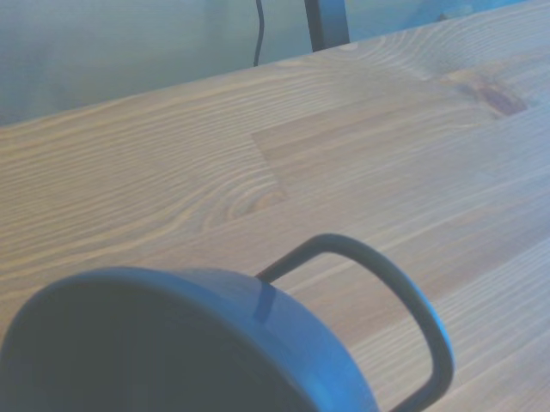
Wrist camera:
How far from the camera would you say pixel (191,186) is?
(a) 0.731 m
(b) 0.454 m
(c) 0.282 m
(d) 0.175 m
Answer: (c)
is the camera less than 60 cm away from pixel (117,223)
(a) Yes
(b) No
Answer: (a)
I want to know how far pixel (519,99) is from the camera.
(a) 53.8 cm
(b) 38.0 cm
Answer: (b)
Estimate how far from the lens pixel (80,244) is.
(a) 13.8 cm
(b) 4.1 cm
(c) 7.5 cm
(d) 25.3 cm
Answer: (d)
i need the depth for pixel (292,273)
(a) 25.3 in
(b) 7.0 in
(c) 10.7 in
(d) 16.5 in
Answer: (c)
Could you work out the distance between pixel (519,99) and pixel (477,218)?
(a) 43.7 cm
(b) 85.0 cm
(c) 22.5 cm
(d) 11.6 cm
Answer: (d)
